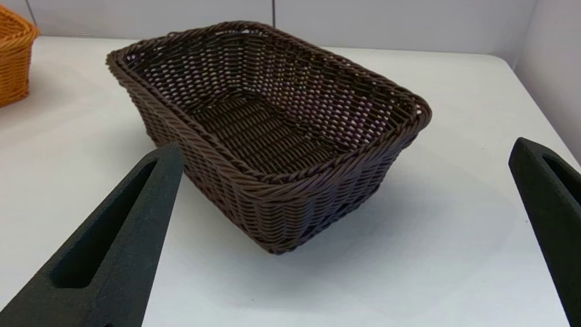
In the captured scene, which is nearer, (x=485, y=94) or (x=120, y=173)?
(x=120, y=173)

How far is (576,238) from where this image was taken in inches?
3.53

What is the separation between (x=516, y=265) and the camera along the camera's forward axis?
366 mm

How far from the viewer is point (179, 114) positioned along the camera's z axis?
1.238 ft

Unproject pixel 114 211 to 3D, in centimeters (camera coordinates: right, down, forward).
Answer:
(-3.9, 1.1, 9.7)

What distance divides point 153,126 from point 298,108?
0.564 ft

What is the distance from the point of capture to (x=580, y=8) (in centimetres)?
56.2

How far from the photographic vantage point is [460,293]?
0.347 metres

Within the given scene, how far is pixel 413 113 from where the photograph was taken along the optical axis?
37.1 cm

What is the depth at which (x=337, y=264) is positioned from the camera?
375mm

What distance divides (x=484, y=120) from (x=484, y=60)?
189mm

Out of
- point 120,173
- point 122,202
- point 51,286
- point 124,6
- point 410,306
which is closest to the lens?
point 51,286

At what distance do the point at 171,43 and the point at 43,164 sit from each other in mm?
204

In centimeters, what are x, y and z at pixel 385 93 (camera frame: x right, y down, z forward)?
(9.2, -6.8, 41.0)

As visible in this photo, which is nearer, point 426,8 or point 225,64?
point 225,64

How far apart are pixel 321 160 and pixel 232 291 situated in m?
0.178

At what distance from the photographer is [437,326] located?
0.324 meters

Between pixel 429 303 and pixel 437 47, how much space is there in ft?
1.714

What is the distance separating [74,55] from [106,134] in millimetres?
278

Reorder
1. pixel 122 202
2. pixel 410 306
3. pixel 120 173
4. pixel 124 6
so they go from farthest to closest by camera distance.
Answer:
pixel 124 6
pixel 120 173
pixel 410 306
pixel 122 202

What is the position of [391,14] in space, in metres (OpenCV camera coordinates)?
(0.168, -0.248, 0.706)

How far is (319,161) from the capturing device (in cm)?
47.2

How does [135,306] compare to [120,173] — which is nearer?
[135,306]
